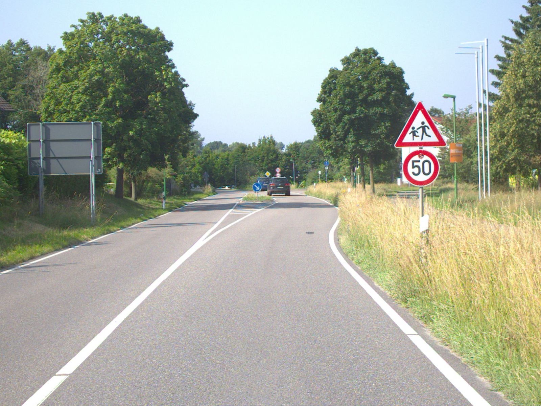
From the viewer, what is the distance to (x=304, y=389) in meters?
8.51

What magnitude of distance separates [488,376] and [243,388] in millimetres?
1928

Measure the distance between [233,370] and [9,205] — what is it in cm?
2629

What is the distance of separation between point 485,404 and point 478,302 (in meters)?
3.03

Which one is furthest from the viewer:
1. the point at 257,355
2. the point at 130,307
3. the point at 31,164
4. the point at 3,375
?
the point at 31,164

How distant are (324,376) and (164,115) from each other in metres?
61.7

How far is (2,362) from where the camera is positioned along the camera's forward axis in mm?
9823

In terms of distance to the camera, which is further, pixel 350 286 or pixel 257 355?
pixel 350 286

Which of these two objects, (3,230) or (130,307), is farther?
(3,230)

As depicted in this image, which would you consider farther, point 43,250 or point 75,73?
point 75,73

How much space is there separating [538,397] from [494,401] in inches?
16.9

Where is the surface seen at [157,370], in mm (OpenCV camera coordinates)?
(-899, 1313, 9174)

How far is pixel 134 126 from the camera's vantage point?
6059cm

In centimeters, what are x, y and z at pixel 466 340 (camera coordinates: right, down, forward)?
(175, 122, 1034)

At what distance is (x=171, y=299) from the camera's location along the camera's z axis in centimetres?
1460

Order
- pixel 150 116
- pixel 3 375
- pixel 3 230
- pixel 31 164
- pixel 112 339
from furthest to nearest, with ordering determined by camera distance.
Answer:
pixel 150 116 > pixel 31 164 > pixel 3 230 > pixel 112 339 > pixel 3 375

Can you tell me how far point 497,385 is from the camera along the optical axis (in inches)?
339

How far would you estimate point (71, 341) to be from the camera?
10.9m

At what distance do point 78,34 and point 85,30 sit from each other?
1.02 m

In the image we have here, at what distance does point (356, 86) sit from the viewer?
76.5m

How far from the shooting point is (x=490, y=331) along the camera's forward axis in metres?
9.88

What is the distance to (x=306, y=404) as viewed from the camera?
7919mm

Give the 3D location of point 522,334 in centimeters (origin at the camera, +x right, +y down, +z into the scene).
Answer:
(177, 92, 812)
